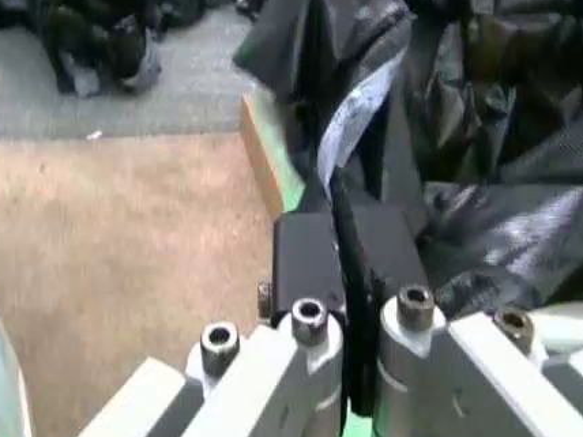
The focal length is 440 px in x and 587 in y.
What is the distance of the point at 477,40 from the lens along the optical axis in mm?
276

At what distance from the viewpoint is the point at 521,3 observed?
0.272 meters

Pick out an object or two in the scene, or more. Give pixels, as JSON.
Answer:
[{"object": "bag", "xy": [531, 123]}]

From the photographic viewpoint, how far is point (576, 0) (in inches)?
10.33

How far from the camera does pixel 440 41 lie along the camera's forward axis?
286 millimetres

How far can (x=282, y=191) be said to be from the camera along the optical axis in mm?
670

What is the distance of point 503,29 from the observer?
270 mm

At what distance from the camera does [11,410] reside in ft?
0.872
